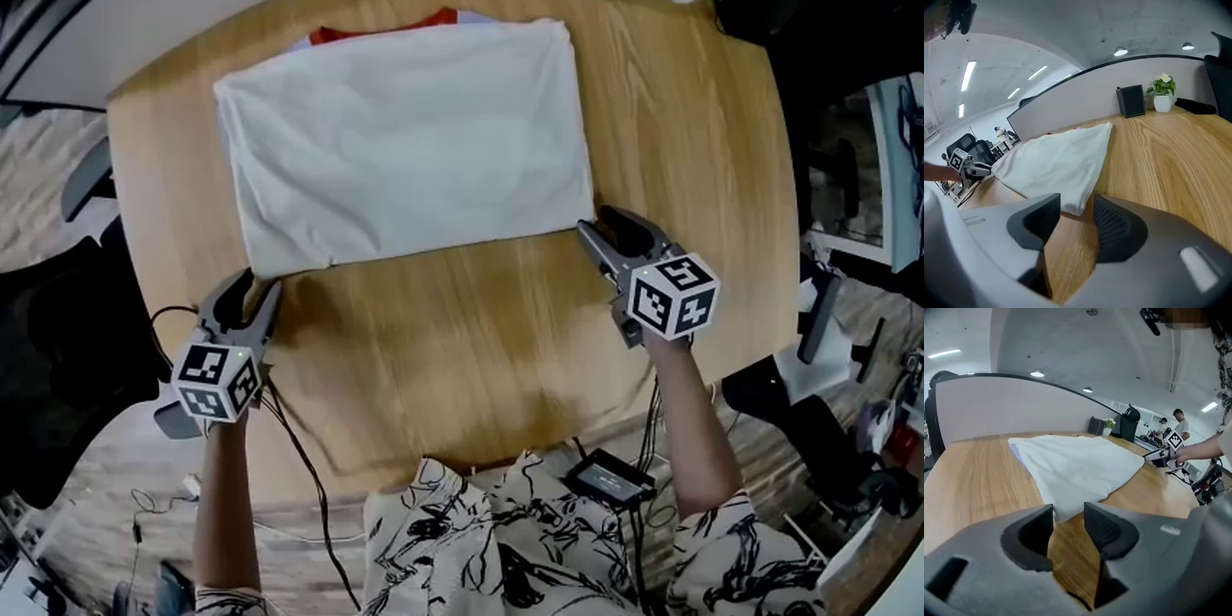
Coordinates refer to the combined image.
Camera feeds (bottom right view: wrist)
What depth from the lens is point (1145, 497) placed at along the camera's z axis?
0.607 ft

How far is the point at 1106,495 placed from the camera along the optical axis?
0.524 ft

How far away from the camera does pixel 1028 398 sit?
0.305 m

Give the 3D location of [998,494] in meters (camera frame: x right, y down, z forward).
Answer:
(-0.120, 0.052, 0.105)

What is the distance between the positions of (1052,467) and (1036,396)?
0.354 m

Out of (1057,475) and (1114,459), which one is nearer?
(1057,475)

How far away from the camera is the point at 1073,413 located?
0.526 meters

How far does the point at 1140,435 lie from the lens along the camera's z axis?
166.2 centimetres

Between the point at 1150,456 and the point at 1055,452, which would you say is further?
the point at 1150,456

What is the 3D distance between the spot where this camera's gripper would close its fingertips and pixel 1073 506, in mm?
24

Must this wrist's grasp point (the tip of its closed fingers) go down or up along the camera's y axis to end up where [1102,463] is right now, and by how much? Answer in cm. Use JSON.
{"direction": "up", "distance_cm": 4.7}

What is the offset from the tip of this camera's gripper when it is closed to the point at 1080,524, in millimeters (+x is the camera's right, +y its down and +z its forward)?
(12, 34, 0)

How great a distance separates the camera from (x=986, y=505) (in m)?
0.084

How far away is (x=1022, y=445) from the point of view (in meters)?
0.230

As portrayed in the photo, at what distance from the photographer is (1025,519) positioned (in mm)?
57

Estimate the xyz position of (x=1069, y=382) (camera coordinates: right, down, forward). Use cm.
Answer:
(-43.6, -537.5, 491.0)

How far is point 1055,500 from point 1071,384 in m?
7.202

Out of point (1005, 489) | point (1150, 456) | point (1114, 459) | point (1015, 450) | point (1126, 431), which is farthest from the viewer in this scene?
point (1126, 431)

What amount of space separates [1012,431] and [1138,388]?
5706 millimetres

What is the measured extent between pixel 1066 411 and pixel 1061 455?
37.3 centimetres

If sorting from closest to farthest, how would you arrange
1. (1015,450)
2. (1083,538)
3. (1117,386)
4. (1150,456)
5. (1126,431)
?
(1083,538)
(1015,450)
(1150,456)
(1126,431)
(1117,386)

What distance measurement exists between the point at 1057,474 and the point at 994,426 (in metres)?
0.348

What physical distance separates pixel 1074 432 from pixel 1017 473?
468 mm

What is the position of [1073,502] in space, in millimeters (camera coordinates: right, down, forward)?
(-6, 63, 134)

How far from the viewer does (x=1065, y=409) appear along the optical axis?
1.524ft

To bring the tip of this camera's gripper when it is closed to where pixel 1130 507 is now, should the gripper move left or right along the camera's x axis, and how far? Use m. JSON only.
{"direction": "right", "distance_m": 0.106}

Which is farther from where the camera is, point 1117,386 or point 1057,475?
point 1117,386
